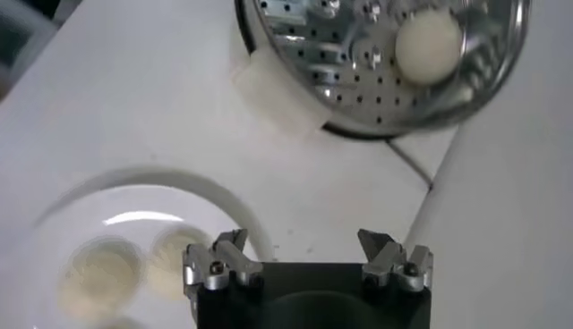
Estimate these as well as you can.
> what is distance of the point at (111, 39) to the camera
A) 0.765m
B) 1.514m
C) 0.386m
C
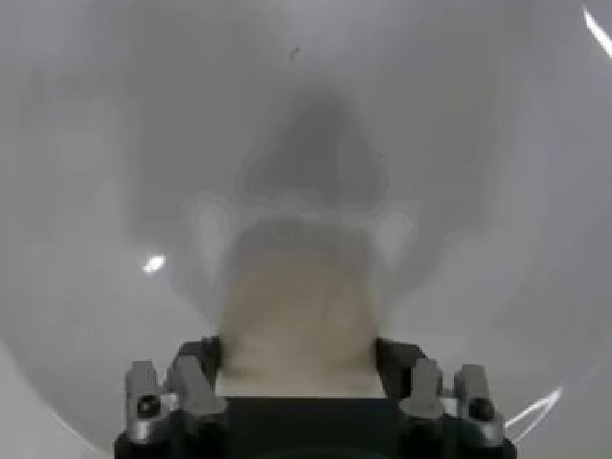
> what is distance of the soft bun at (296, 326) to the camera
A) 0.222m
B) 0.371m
A
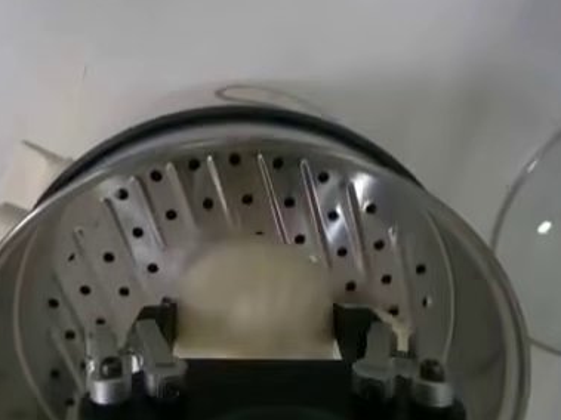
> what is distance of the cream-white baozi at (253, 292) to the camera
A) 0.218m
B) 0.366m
A
